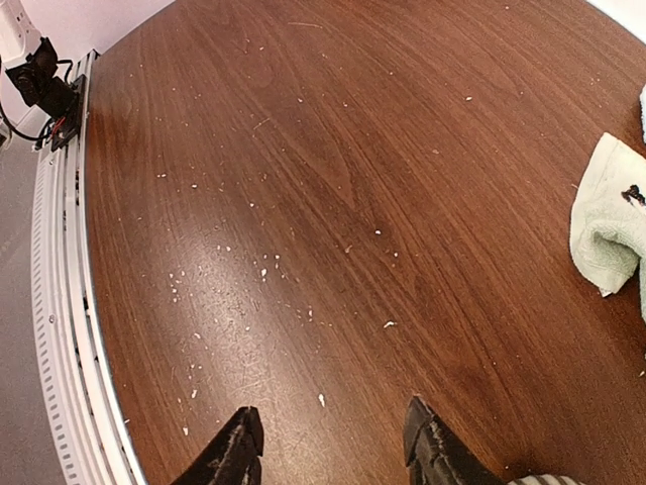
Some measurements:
Ignoring sideways offset, the towel near (609, 209) is ahead of the fingertips along the gripper's axis by 106 millimetres.
In this image, the towel near (609, 209) sits on the gripper's right.
Looking through the wrist camera, the vertical separation between the gripper's forward line and the towel near (609, 209) is 36 millimetres up.
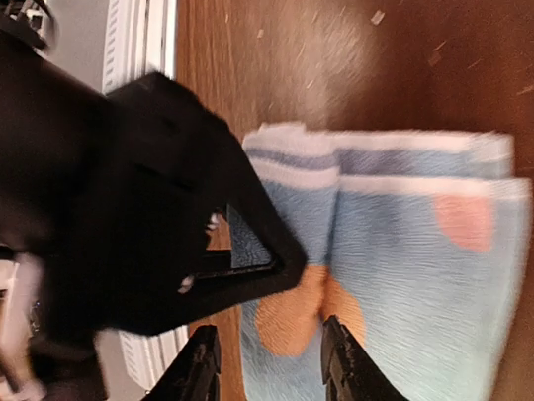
Ignoring sideways offset, the towel near (341, 188) is ahead of the fingertips along the gripper's axis by 68 millimetres.
In this image, the towel near (341, 188) sits on the gripper's right.
Looking through the wrist camera, the vertical separation between the gripper's forward line and the towel near (341, 188) is 17 millimetres up.
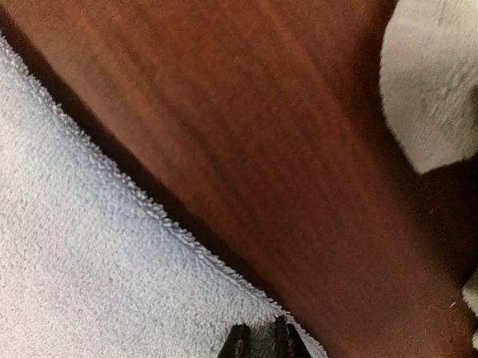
In this image, the towel near (114, 296) sits on the gripper's left.
Looking through the wrist camera, the vertical separation between the gripper's forward line and the towel near (114, 296) is 25 millimetres up.
